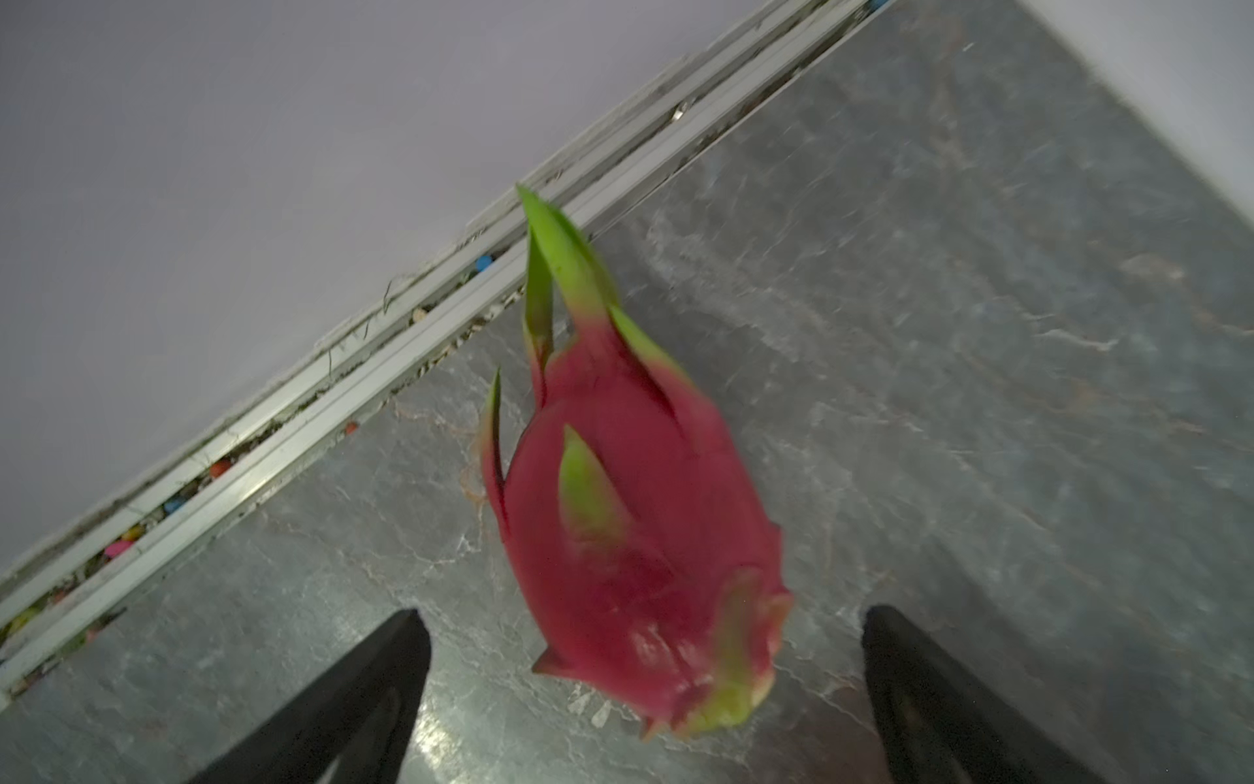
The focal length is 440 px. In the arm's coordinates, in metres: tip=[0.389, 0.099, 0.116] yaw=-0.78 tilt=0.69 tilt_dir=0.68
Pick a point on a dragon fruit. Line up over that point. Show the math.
Dragon fruit: at (631, 517)
Where the gripper would land: (621, 617)
Error right in the picture ≈ 0.003 m
Error up in the picture ≈ 0.023 m
Picture right, in the arm's axes = (cos(yaw), sin(yaw)) = (cos(-0.78), sin(-0.78)) = (0.711, -0.703)
Picture up, in the arm's axes = (-sin(yaw), cos(yaw)) = (0.703, 0.711)
Move = error right × picture right + error up × picture up = 0.003 × (0.711, -0.703) + 0.023 × (0.703, 0.711) = (0.018, 0.014) m
New position = tip + move = (0.389, 0.099) + (0.018, 0.014) = (0.407, 0.113) m
Distance to move = √(0.018² + 0.014²) = 0.023 m
Lined up before the move (within 0.02 m)? 0.023 ≥ 0.02, so no
